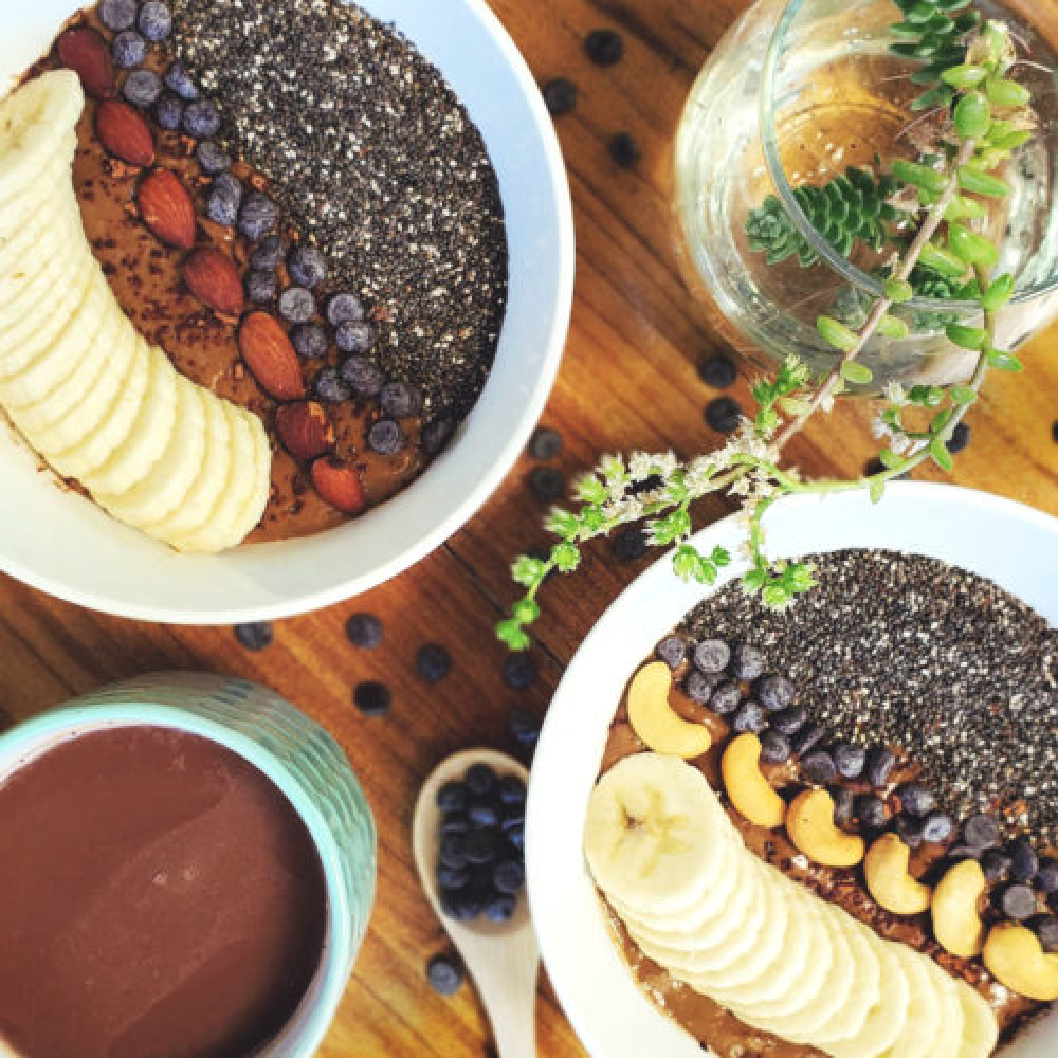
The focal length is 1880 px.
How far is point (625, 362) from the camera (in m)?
0.487
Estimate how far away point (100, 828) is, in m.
0.462
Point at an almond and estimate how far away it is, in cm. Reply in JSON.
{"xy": [271, 356], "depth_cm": 47.6}
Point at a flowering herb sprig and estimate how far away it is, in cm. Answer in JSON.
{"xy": [803, 394], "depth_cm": 43.0}
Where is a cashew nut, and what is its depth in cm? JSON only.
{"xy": [663, 716], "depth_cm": 48.5}
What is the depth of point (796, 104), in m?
0.456
